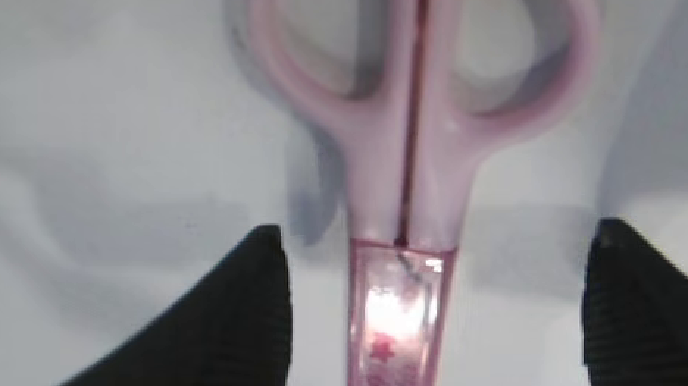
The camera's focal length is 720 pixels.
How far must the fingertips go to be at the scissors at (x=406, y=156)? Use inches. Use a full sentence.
Right now, the scissors at (x=406, y=156) is 0.8 inches from the gripper tips.
